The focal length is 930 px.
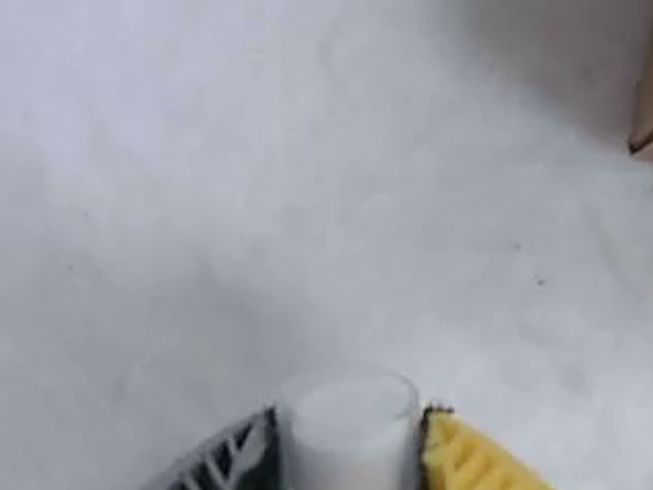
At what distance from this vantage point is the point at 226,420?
0.161 metres

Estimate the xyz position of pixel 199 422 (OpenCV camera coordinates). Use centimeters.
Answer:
(-2.2, 3.1, 16.2)

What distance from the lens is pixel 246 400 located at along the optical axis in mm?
162

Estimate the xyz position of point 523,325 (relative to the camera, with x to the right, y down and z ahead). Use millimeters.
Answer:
(34, 14, 158)

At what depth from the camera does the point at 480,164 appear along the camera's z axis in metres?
0.164

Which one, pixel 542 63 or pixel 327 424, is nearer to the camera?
pixel 327 424

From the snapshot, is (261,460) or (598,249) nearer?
(261,460)

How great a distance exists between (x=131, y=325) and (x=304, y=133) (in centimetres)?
4.6

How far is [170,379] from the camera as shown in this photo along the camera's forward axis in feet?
0.537

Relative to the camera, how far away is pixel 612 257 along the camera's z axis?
0.521ft

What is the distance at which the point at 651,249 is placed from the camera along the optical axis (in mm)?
158

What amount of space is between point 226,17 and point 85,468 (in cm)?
8.4

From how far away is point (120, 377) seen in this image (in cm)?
16.4

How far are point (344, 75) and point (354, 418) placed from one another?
0.233ft

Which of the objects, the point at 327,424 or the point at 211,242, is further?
the point at 211,242

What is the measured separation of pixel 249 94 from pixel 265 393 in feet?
0.177

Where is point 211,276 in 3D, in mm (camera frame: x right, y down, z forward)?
(-20, 6, 166)

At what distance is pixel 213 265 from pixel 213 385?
2.1 centimetres

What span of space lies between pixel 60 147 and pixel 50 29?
22mm

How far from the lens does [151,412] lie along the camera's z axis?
16.3 centimetres

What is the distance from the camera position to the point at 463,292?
161 mm
